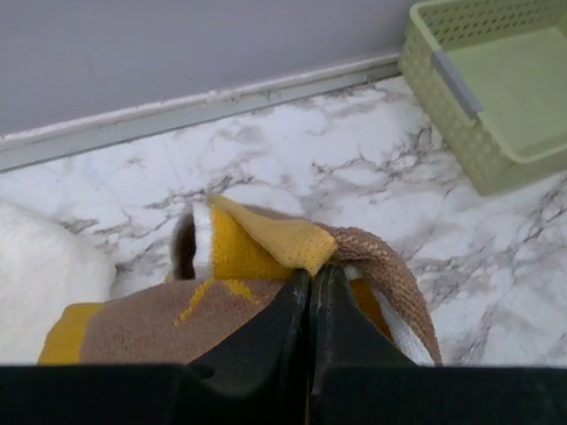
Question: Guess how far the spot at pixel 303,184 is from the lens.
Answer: 0.496 m

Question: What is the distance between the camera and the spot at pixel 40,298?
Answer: 0.370 m

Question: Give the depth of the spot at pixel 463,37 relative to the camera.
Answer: 0.594 m

